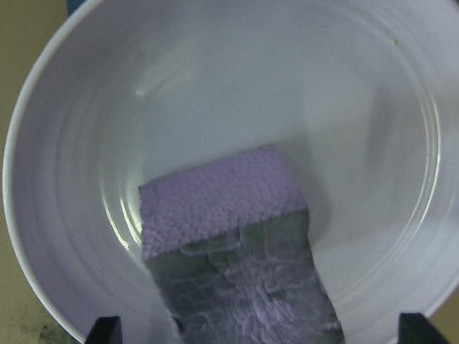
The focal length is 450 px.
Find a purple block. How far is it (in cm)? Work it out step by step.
Position in the image: (239, 264)
Endpoints: (161, 294), (309, 246)
Apparent size = √((309 - 161)² + (294 - 246)²) = 156 px
Actual size ≈ 5.0 cm
Distance = focal length · actual size / apparent size = 450 · 5.0 / 156 = 14.4 cm
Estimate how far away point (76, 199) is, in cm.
18.9
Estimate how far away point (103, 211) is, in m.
0.197
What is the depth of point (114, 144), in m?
0.187
